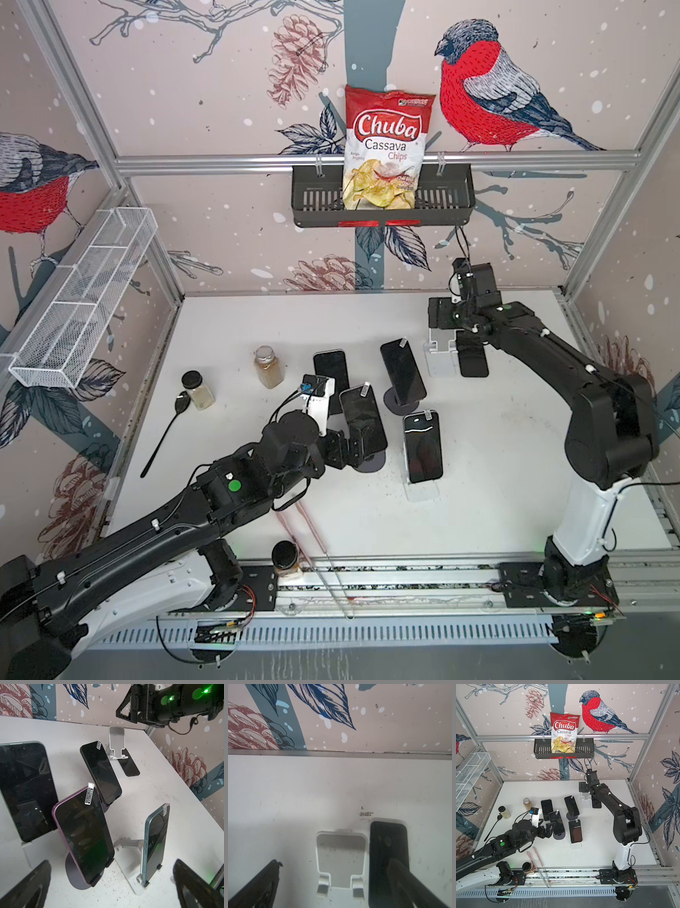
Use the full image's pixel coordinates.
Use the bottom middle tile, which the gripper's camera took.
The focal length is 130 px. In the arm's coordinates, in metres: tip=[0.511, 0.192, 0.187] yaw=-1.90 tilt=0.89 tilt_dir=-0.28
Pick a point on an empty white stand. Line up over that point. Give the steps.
Empty white stand: at (340, 854)
Where the gripper would land: (337, 861)
Gap right in the picture ≈ 0.005 m
Gap up in the picture ≈ 0.008 m
Picture right, in the arm's axes = (cos(yaw), sin(yaw)) = (cos(-1.90), sin(-1.90)) = (-0.323, -0.946)
Picture up, in the arm's axes = (-sin(yaw), cos(yaw)) = (0.946, -0.323)
Move = gap right × picture right + gap up × picture up = 0.005 × (-0.323, -0.946) + 0.008 × (0.946, -0.323) = (0.006, -0.007) m
Target = tip + move = (0.511, 0.192) + (0.006, -0.007) = (0.517, 0.185) m
Length of the move = √(0.006² + (-0.007)²) = 0.009 m
Lined up already (within 0.02 m)? 0.009 < 0.02, so yes
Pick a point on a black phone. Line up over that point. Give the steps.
Black phone: at (387, 848)
Where the gripper would land: (337, 861)
Gap right in the picture ≈ 0.095 m
Gap up in the picture ≈ 0.017 m
Picture right, in the arm's axes = (cos(yaw), sin(yaw)) = (cos(-1.90), sin(-1.90)) = (-0.323, -0.946)
Picture up, in the arm's axes = (-sin(yaw), cos(yaw)) = (0.946, -0.323)
Move = gap right × picture right + gap up × picture up = 0.095 × (-0.323, -0.946) + 0.017 × (0.946, -0.323) = (-0.015, -0.095) m
Target = tip + move = (0.511, 0.192) + (-0.015, -0.095) = (0.496, 0.097) m
Length of the move = √((-0.015)² + (-0.095)²) = 0.096 m
Lined up already (within 0.02 m)? 0.096 ≥ 0.02, so no
